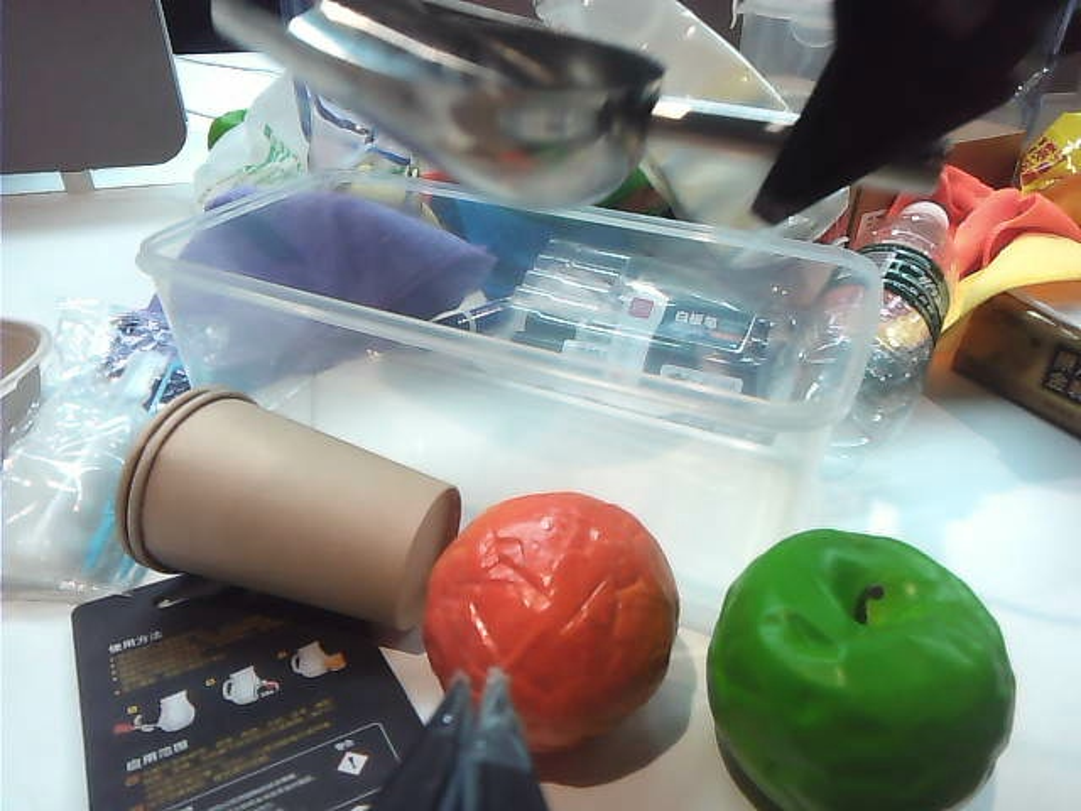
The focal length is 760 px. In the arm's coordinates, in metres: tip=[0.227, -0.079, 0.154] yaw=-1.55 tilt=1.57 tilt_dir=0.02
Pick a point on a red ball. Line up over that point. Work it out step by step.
Red ball: at (549, 610)
Spot straight below the gripper: below the picture
Gap right in the picture ≈ 0.008 m
Gap up in the picture ≈ 0.089 m
Picture right, in the arm's axes = (cos(yaw), sin(yaw)) = (cos(-1.55), sin(-1.55)) = (0.021, -1.000)
Picture up, in the arm's axes = (-sin(yaw), cos(yaw)) = (1.000, 0.021)
Move = gap right · picture right + gap up · picture up = 0.008 · (0.021, -1.000) + 0.089 · (1.000, 0.021) = (0.089, -0.006) m
Target = tip + move = (0.227, -0.079) + (0.089, -0.006) = (0.316, -0.085) m
Length of the move = √(0.089² + (-0.006)²) = 0.089 m
Already lined up (within 0.02 m)? 0.089 ≥ 0.02, so no
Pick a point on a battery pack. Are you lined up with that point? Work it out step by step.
Battery pack: at (659, 323)
Spot straight below the gripper: below the picture
Gap right in the picture ≈ 0.066 m
Gap up in the picture ≈ 0.331 m
Picture right, in the arm's axes = (cos(yaw), sin(yaw)) = (cos(-1.55), sin(-1.55)) = (0.021, -1.000)
Picture up, in the arm's axes = (-sin(yaw), cos(yaw)) = (1.000, 0.021)
Move = gap right · picture right + gap up · picture up = 0.066 · (0.021, -1.000) + 0.331 · (1.000, 0.021) = (0.332, -0.059) m
Target = tip + move = (0.227, -0.079) + (0.332, -0.059) = (0.559, -0.138) m
Length of the move = √(0.332² + (-0.059)²) = 0.337 m
Lined up (within 0.02 m)? 0.337 ≥ 0.02, so no
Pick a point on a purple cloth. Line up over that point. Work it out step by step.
Purple cloth: at (340, 254)
Spot straight below the gripper: below the picture
Gap right in the picture ≈ -0.111 m
Gap up in the picture ≈ 0.345 m
Picture right, in the arm's axes = (cos(yaw), sin(yaw)) = (cos(-1.55), sin(-1.55)) = (0.021, -1.000)
Picture up, in the arm's axes = (-sin(yaw), cos(yaw)) = (1.000, 0.021)
Move = gap right · picture right + gap up · picture up = -0.111 · (0.021, -1.000) + 0.345 · (1.000, 0.021) = (0.343, 0.118) m
Target = tip + move = (0.227, -0.079) + (0.343, 0.118) = (0.570, 0.039) m
Length of the move = √(0.343² + 0.118²) = 0.363 m
Already lined up (within 0.02 m)? 0.363 ≥ 0.02, so no
